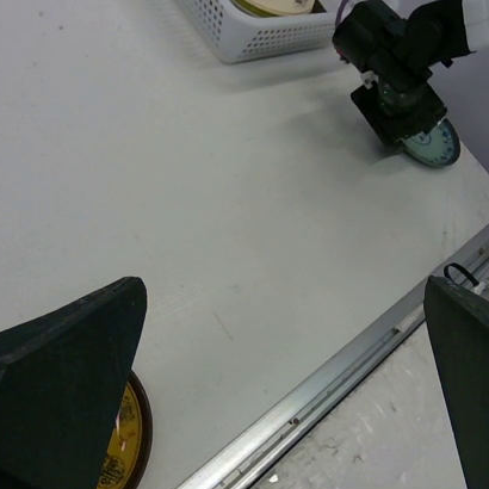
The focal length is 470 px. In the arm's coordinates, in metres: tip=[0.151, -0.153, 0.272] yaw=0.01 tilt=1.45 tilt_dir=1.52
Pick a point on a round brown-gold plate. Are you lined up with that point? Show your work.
Round brown-gold plate: pixel (127, 456)
Going straight down, the gripper lands at: (137, 424)
Offset right in the image: about -0.004 m
Offset up in the image: about -0.023 m
Image right, in the arm's axes = (cos(yaw), sin(yaw)) = (cos(0.01), sin(0.01)) = (1.000, 0.010)
Image up, in the arm's axes = (-sin(yaw), cos(yaw)) = (-0.010, 1.000)
Move = offset right * image right + offset up * image up = -0.004 * (1.000, 0.010) + (-0.023) * (-0.010, 1.000) = (-0.004, -0.023) m
Target = tip + move = (0.151, -0.153) + (-0.004, -0.023) = (0.147, -0.176) m
Distance to move = sqrt((-0.004)^2 + (-0.023)^2) = 0.023 m
Lined up (within 0.02 m)? 0.023 >= 0.02, so no
